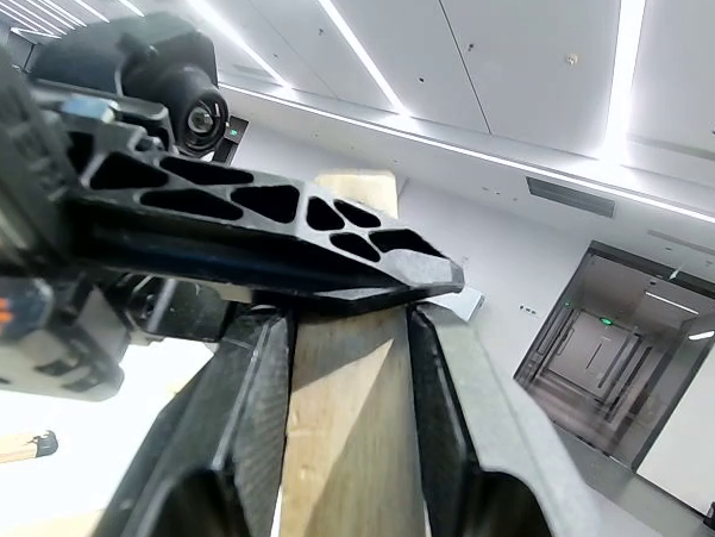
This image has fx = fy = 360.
Distance of the spot at (48, 459) from the lens in mm? No need to be exact. Digits only. -> 332
Distance of the spot at (381, 186) from the lens in mm? No need to be exact. Digits only. -> 122
Distance of the spot at (125, 22) from the lens in mm? No need to be exact. Digits only. -> 158
